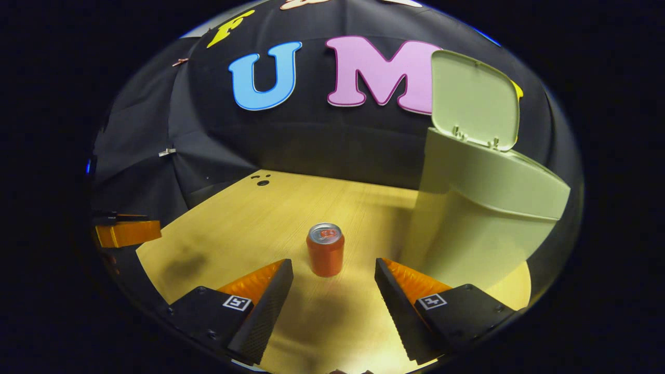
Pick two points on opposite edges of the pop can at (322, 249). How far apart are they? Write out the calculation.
Real size ≈ 5.5 cm
Opposite edges: (308, 249), (343, 249)
Size in the image = 343 − 308 = 35 px
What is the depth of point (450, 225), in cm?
12.5
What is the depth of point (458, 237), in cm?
12.0
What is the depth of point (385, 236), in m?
0.39
